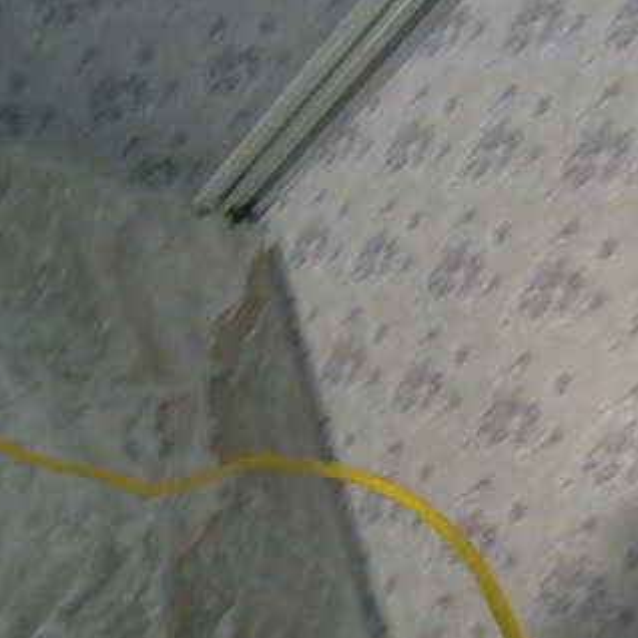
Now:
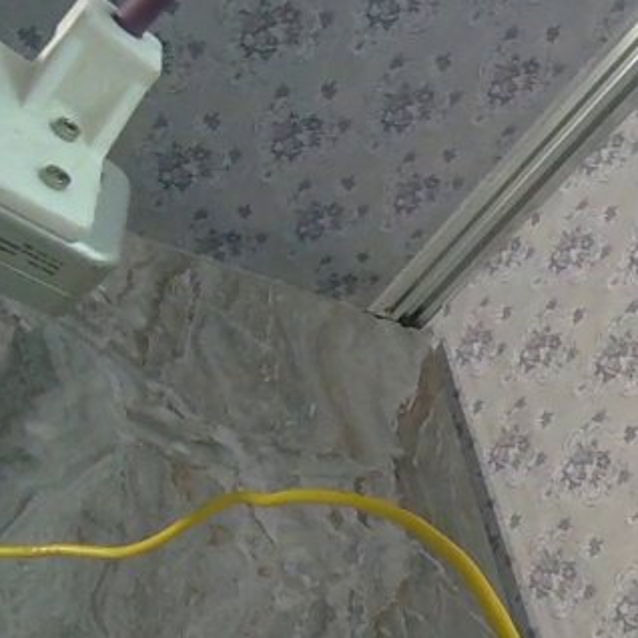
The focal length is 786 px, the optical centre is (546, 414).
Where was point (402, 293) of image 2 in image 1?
[232, 181]
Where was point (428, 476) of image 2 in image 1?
[250, 395]
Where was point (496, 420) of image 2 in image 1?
[332, 330]
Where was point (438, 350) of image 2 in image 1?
[273, 248]
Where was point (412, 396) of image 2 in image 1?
[236, 303]
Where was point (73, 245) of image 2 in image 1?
moved
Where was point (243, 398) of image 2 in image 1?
[14, 316]
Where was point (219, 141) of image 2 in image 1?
out of view
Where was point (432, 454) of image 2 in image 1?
[256, 370]
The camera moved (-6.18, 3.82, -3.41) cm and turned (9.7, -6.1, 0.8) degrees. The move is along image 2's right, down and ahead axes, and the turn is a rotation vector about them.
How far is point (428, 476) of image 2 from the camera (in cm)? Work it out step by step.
Match in image 1: (250, 395)
Lens distortion: small
Corrected for the turn = (250, 395) rotated by (-9.7, 6.1, -0.8) degrees = (340, 531)
Shift in x = 340 − 428 = -88 px
Pixels from centre = 340 − 546 = -206 px
Depth = (focal length × move right − pixels from centre × move ahead) / shift = (786 × (-6.18) − (-206) × (-3.41)) / (-88) = (-4857.48 − 702.46) / (-88) = -5559.94 / (-88) = 63.2 cm
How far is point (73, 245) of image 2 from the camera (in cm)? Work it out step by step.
Match in image 1: it moved, so can't triangulate
Depth by eye ≈ 18.6 cm
